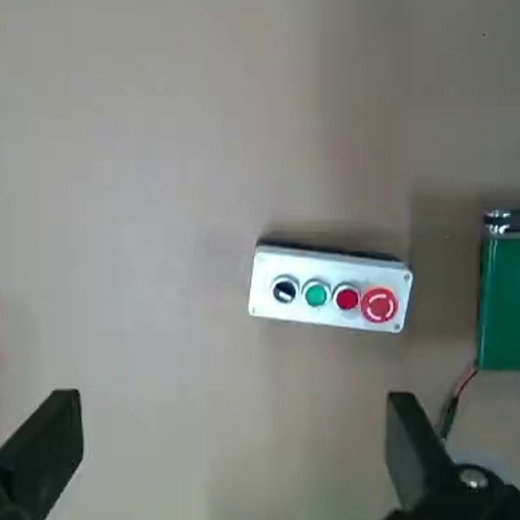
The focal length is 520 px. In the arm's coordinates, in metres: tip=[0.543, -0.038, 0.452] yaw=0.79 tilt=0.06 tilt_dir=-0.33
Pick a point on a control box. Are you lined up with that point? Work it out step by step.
Control box: pixel (312, 285)
Going straight down, the gripper lands at: (254, 204)
Offset right in the picture ≈ 0.060 m
Offset up in the picture ≈ -0.077 m
Picture right, in the arm's axes = (cos(yaw), sin(yaw)) = (cos(0.79), sin(0.79)) = (0.704, 0.710)
Picture up, in the arm's axes = (-sin(yaw), cos(yaw)) = (-0.710, 0.704)
Move = offset right × picture right + offset up × picture up = 0.060 × (0.704, 0.710) + (-0.077) × (-0.710, 0.704) = (0.097, -0.012) m
Goal = tip + move = (0.543, -0.038) + (0.097, -0.012) = (0.640, -0.050) m
Distance to move = √(0.097² + (-0.012)²) = 0.098 m
Lined up (within 0.02 m)? 0.098 ≥ 0.02, so no
